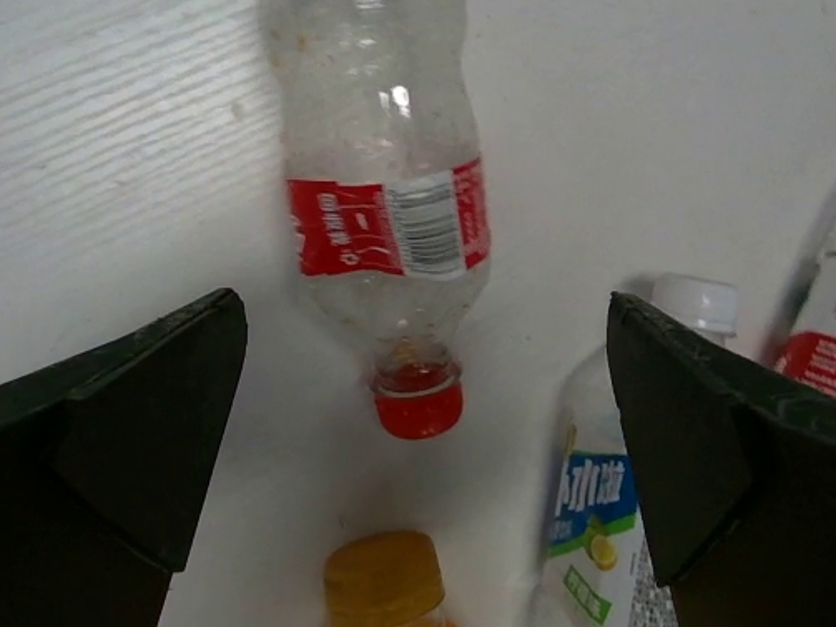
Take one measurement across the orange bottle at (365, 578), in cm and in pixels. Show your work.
True span ≈ 3.9 cm
Edge pixels: (324, 578), (441, 578)
Apparent span = 441 − 324 = 117 px
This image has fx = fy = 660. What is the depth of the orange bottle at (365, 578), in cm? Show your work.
Distance = focal length × true span ÷ apparent span = 660 × 3.9 ÷ 117 = 22.0 cm
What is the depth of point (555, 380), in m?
0.26
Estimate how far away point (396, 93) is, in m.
0.18
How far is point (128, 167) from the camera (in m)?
0.21
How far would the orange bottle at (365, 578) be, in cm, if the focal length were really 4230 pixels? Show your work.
Distance = focal length × true span ÷ apparent span = 4230 × 3.9 ÷ 117 = 141.0 cm
